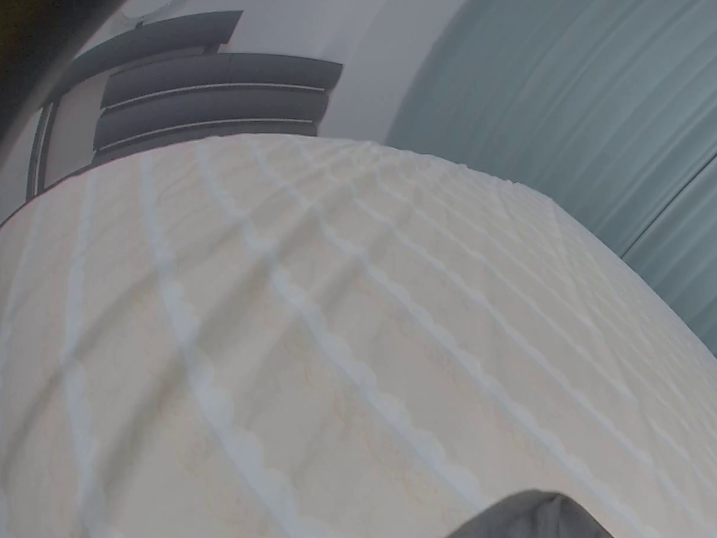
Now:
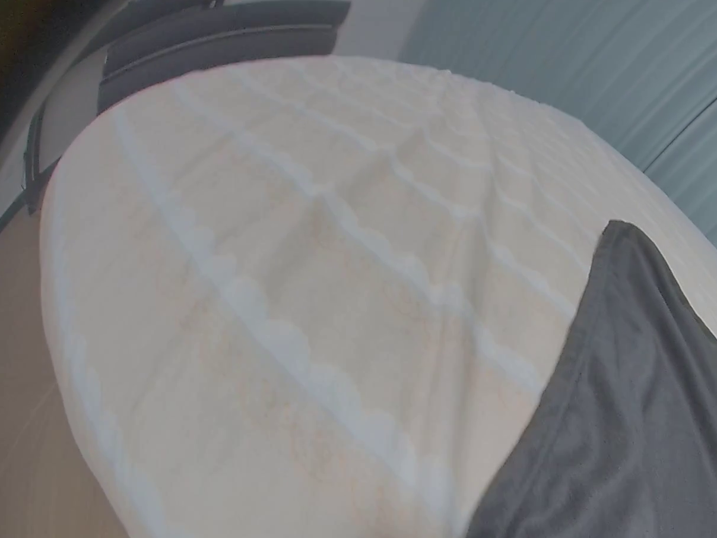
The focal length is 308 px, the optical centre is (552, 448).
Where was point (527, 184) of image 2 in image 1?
[286, 328]
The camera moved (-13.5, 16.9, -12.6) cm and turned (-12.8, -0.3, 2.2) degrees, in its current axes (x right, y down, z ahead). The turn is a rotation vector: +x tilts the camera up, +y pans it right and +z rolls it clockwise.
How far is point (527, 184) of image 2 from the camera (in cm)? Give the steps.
Same point in image 1: (286, 328)
Lens distortion: too large to triangulate
Estimated depth ≈ 24.8 cm
